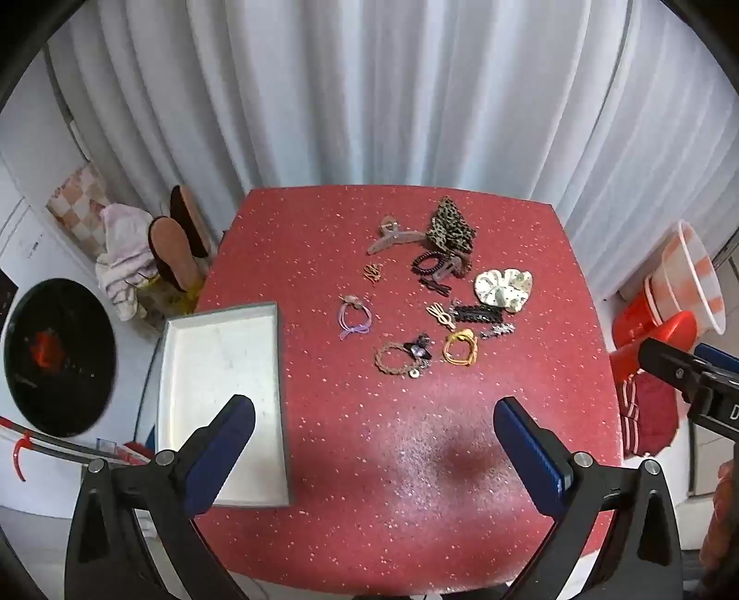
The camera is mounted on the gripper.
Seen from the camera, of the spot at x=274, y=111 and the spot at x=536, y=449 the further one is the spot at x=274, y=111.
The camera sees the spot at x=150, y=423 at a depth of 32.8 inches.
The range from the camera to the spot at x=277, y=86 is 17.8 inches.
Measured from the camera, the spot at x=285, y=326 is 17.1 inches away.
